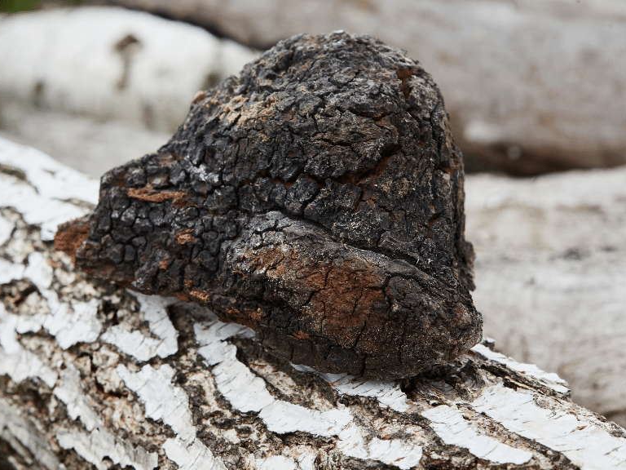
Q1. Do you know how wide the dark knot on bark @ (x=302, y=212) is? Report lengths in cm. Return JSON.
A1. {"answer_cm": 14.0}

